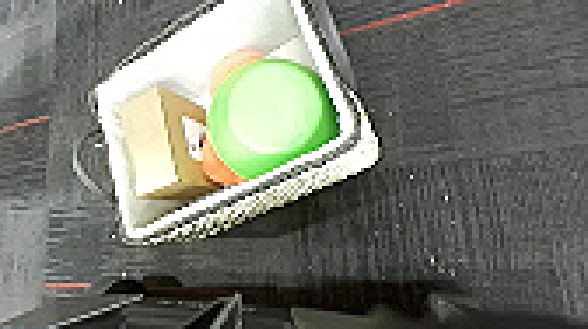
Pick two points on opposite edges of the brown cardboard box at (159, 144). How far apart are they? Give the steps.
True span: about 10.9 cm
Edge pixels: (129, 149), (198, 139)
Span in the image = sqrt((198 - 129)^2 + (149 - 139)^2) = 70 px
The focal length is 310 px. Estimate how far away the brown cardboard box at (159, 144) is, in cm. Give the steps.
Depth = focal length * true span / span in the image = 310 * 10.9 / 70 = 48.3 cm
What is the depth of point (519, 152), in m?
0.418
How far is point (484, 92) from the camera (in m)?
0.445
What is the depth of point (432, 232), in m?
0.449
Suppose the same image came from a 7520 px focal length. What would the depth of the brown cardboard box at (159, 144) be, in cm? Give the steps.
Depth = focal length * true span / span in the image = 7520 * 10.9 / 70 = 1171.0 cm
